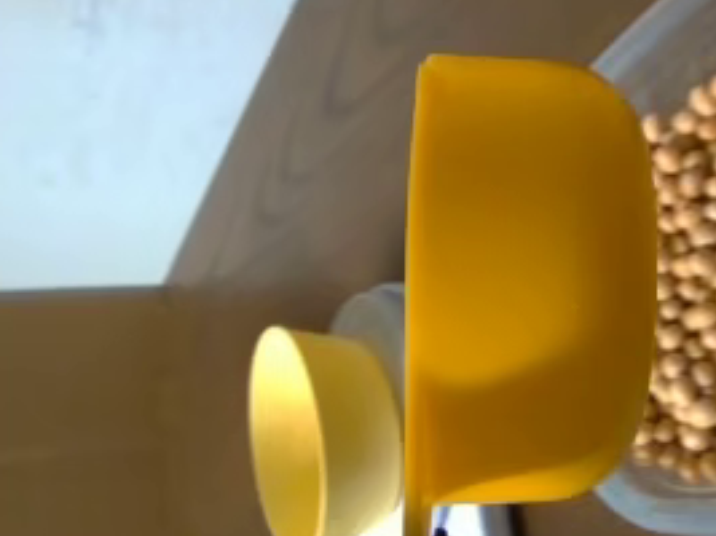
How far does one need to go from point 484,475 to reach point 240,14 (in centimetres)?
62.5

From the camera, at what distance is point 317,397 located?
39.2cm

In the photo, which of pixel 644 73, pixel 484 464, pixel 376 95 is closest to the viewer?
pixel 484 464

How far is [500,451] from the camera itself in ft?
0.318

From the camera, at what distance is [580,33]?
344 millimetres

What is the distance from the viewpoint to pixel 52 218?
39.11 inches

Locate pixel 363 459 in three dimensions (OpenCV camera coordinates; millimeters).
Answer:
(3, 89, 398)

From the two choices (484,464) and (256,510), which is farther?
(256,510)

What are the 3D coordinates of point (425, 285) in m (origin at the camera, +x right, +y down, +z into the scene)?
(0.008, 0.002, 0.098)

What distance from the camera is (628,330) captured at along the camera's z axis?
10.1cm

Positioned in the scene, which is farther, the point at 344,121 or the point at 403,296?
the point at 344,121

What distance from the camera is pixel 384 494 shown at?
41.0cm

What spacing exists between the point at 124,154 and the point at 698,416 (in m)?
0.744

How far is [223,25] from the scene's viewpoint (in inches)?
27.08

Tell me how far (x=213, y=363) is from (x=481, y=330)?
0.898 metres

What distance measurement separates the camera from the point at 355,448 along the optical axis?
0.395m

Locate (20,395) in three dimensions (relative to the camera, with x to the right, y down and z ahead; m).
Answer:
(-0.444, 0.169, 1.157)

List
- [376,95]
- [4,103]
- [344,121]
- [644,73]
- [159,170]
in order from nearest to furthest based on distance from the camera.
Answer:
[644,73] < [376,95] < [344,121] < [4,103] < [159,170]

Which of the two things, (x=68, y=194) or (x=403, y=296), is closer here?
(x=403, y=296)

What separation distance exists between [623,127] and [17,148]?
0.807 m

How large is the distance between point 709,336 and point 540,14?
20.5 cm

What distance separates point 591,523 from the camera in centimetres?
34.1

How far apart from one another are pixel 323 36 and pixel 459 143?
0.528 metres
